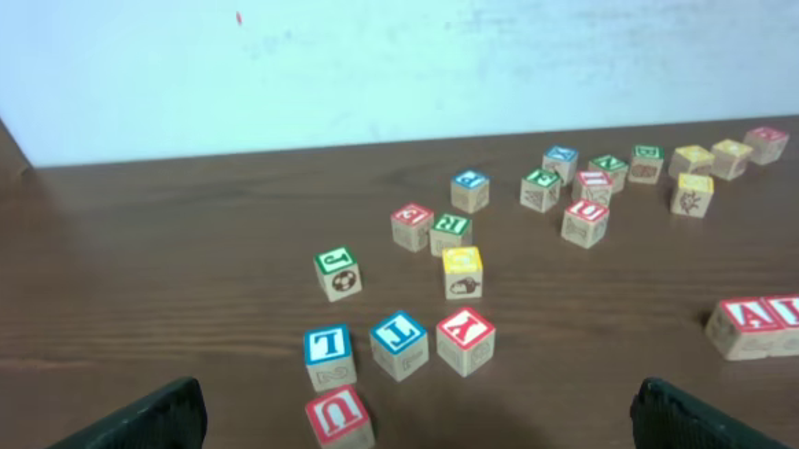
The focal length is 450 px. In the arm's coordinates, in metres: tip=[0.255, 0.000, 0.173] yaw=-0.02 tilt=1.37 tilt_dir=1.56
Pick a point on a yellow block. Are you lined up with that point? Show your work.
Yellow block: at (461, 261)
Going straight down, the gripper lands: below the image
Error right in the image ≈ 0.030 m
Error up in the image ≈ 0.226 m
Image right, in the arm's axes = (cos(yaw), sin(yaw)) = (cos(-0.02), sin(-0.02)) = (1.000, -0.020)
Image up, in the arm's axes = (-sin(yaw), cos(yaw)) = (0.020, 1.000)
Move = error right · image right + error up · image up = 0.030 · (1.000, -0.020) + 0.226 · (0.020, 1.000) = (0.035, 0.225) m
New position = tip + move = (0.255, 0.000) + (0.035, 0.225) = (0.290, 0.225) m
Length of the move = √(0.035² + 0.225²) = 0.228 m
Lined up (within 0.02 m)? 0.228 ≥ 0.02, so no
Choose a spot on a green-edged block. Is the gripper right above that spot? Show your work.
Green-edged block: at (334, 260)
Going straight down, the gripper lands: below the image
Error right in the image ≈ -0.076 m
Error up in the image ≈ 0.234 m
Image right, in the arm's axes = (cos(yaw), sin(yaw)) = (cos(-0.02), sin(-0.02)) = (1.000, -0.020)
Image up, in the arm's axes = (-sin(yaw), cos(yaw)) = (0.020, 1.000)
Move = error right · image right + error up · image up = -0.076 · (1.000, -0.020) + 0.234 · (0.020, 1.000) = (-0.071, 0.236) m
New position = tip + move = (0.255, 0.000) + (-0.071, 0.236) = (0.184, 0.236) m
Length of the move = √((-0.071)² + 0.236²) = 0.246 m
Lined up (within 0.02 m)? 0.246 ≥ 0.02, so no
